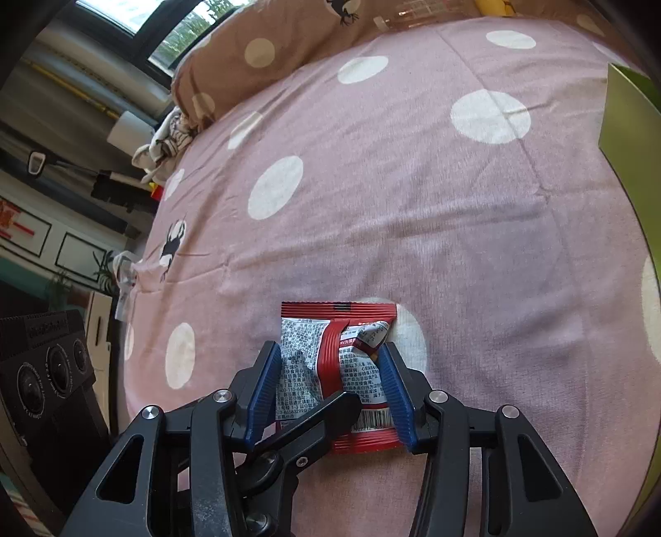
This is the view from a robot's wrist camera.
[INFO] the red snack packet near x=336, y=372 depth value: 10.9 centimetres
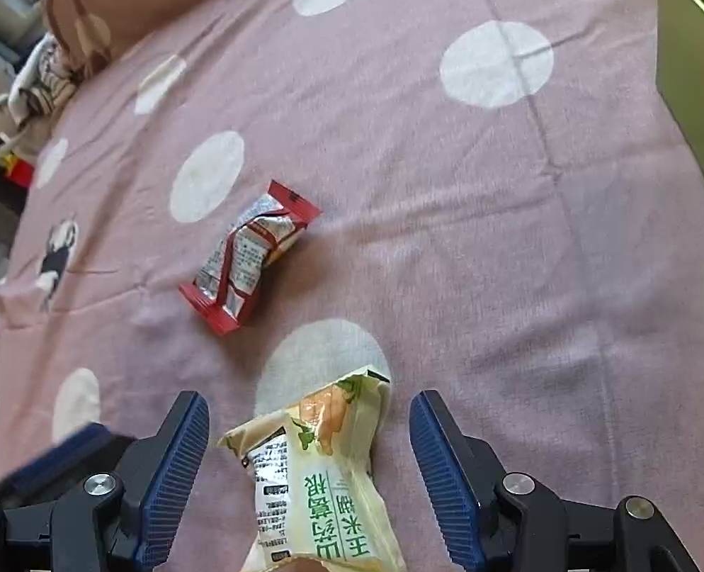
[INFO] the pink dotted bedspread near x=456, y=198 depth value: 18.9 centimetres
